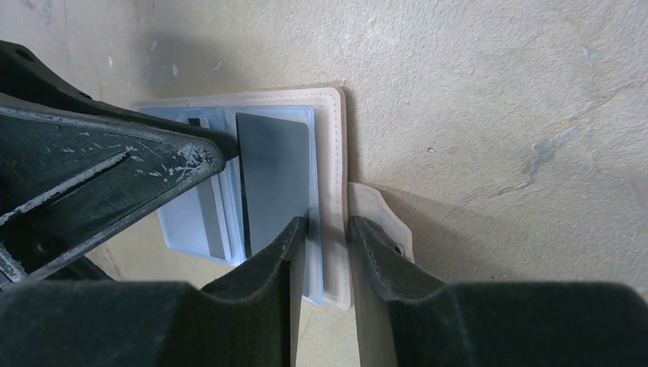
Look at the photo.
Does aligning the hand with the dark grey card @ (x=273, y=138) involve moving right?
No.
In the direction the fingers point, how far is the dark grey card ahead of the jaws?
0.035 metres.
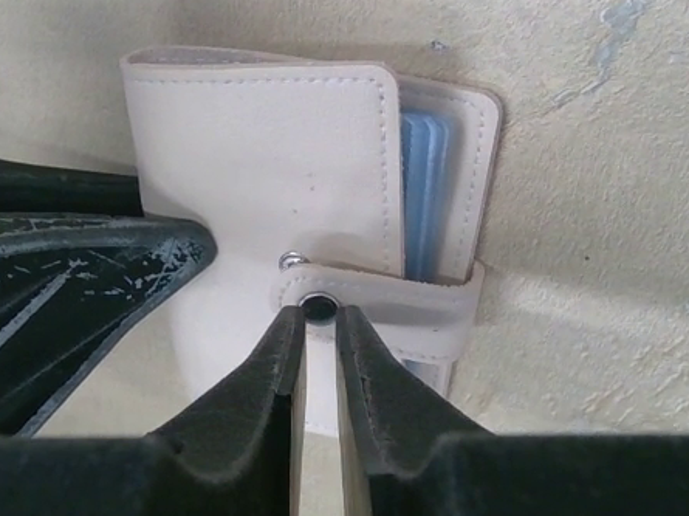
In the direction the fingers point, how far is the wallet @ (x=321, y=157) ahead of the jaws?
0.024 metres.
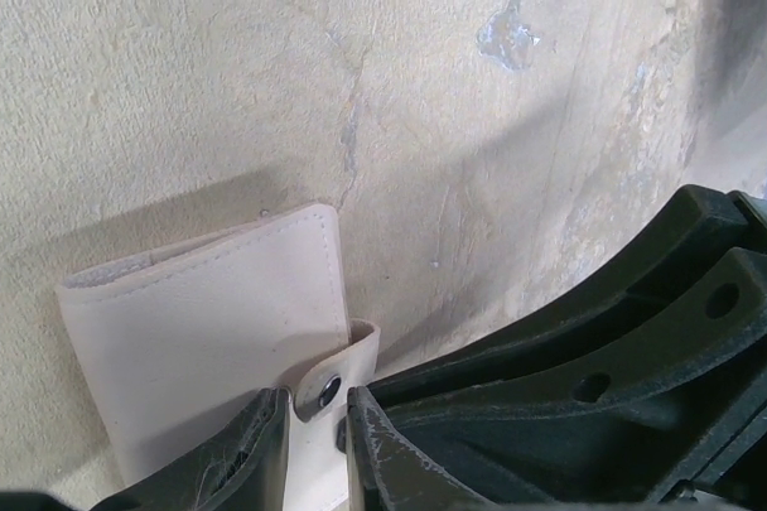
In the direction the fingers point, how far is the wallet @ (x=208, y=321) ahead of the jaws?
0.006 metres.
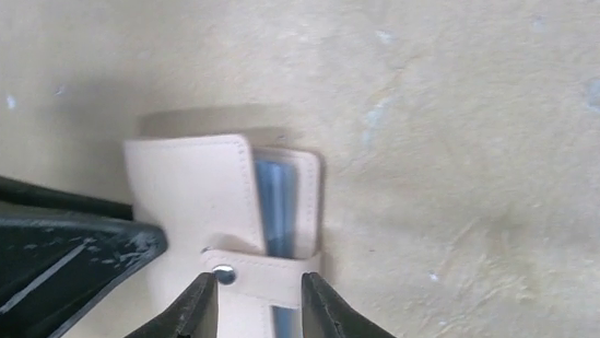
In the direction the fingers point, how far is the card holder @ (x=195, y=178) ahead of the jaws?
0.054 metres.
